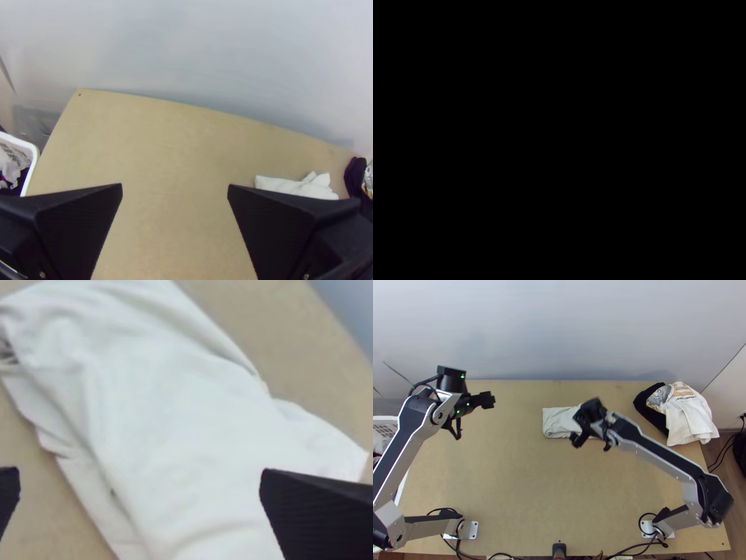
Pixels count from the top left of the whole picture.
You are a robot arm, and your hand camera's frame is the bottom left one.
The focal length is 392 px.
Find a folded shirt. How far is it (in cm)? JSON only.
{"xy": [152, 427], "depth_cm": 22.0}
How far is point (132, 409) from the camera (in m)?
0.223
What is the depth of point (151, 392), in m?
0.229
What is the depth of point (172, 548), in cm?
19.5
